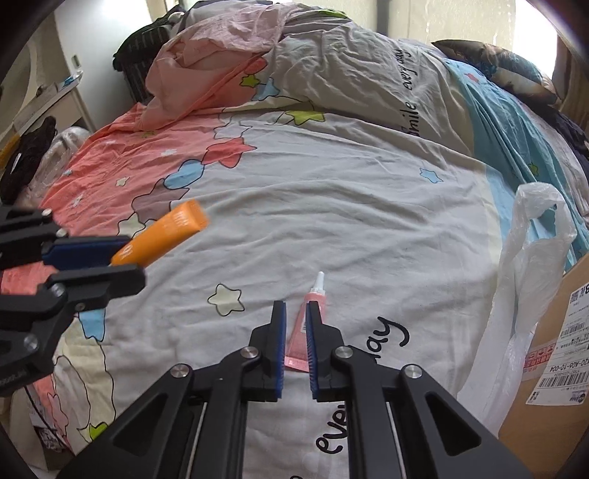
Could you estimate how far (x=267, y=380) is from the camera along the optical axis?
69 millimetres

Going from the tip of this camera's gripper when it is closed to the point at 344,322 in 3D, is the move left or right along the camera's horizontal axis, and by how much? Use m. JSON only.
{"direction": "right", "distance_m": 0.036}

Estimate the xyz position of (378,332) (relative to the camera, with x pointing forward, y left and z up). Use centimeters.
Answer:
(15.8, -6.4, -6.2)

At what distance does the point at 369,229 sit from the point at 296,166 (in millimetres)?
121

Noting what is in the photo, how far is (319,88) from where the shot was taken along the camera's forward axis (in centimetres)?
30.1

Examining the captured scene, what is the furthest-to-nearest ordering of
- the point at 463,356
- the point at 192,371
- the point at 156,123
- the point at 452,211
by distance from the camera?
the point at 156,123 → the point at 452,211 → the point at 463,356 → the point at 192,371

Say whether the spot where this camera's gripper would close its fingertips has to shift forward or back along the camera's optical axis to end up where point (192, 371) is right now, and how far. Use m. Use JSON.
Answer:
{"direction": "back", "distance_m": 0.062}

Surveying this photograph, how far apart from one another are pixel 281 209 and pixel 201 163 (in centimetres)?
15.4

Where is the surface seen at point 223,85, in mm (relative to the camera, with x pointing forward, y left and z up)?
(349, 145, 337)

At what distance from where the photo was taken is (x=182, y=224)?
0.101 meters

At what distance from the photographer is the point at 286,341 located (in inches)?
6.21

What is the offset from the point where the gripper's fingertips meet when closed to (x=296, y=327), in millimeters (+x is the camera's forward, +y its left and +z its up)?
(34, 0, -19)

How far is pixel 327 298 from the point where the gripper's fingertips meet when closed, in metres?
0.052

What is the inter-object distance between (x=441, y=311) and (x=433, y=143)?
250 mm

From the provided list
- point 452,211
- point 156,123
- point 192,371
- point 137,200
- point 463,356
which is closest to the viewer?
point 192,371

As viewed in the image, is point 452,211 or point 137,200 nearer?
point 452,211

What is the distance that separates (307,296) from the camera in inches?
6.87

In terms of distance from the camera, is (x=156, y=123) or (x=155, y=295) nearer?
(x=155, y=295)

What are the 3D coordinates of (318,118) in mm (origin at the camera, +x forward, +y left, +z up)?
(311, -36, 211)

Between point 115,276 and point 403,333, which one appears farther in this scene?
point 403,333

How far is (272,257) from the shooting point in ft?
0.652

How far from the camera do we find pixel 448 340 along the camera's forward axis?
14.7cm

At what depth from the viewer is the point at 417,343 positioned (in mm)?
150

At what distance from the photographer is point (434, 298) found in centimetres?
16.5

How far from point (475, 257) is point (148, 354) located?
0.331 m

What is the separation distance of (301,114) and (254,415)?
393 mm
